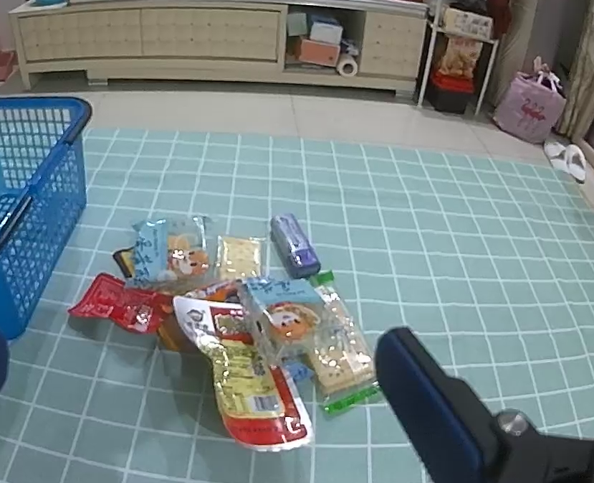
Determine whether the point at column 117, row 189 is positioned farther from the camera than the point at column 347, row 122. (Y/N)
N.
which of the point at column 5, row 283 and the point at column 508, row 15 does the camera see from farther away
point at column 508, row 15
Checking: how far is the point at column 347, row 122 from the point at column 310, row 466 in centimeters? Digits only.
143.2
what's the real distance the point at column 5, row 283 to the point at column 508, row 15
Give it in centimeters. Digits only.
185.9
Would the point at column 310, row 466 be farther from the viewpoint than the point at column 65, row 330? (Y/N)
N.
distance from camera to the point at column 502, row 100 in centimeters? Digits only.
169.7
